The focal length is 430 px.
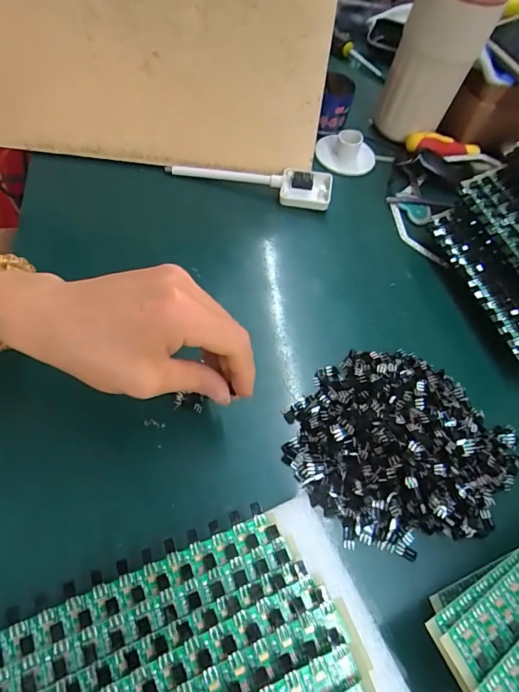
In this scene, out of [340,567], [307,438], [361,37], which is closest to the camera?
[340,567]

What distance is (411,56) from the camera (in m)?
0.415

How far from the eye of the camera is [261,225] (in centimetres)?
41.2

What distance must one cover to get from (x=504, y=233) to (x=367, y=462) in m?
0.224

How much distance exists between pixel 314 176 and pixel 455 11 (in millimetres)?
184

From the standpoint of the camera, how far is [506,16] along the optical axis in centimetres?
47.9

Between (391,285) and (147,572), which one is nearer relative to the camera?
(147,572)

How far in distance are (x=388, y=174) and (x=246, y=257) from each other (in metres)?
0.185

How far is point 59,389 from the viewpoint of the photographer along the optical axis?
269 millimetres

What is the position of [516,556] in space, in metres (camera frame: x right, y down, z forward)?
(0.135, 0.111, 0.224)

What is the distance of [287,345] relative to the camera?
0.324 metres

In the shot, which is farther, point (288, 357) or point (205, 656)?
point (288, 357)

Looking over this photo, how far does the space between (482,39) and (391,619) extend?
486mm

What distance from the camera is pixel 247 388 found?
247 mm

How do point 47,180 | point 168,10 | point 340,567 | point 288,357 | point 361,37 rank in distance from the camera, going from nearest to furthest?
point 340,567 → point 288,357 → point 168,10 → point 47,180 → point 361,37

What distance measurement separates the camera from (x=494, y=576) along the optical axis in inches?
8.58

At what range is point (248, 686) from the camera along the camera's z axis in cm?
18.7

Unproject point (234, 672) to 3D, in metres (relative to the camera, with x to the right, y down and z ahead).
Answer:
(-0.011, 0.144, 0.188)

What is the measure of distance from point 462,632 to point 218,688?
4.51 inches

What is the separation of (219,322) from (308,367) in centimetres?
12.4

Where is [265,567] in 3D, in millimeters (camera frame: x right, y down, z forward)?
(3, 114, 219)

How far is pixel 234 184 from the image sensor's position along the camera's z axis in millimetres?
414

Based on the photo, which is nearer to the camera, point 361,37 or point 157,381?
point 157,381
